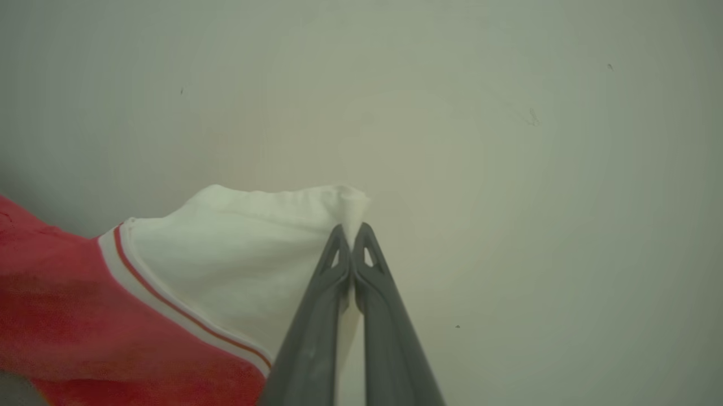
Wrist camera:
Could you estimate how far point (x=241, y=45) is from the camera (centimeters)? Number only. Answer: 42.8
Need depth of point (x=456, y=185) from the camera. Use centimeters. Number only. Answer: 41.2
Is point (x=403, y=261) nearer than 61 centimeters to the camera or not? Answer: yes
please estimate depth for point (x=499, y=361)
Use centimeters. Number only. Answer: 45.9
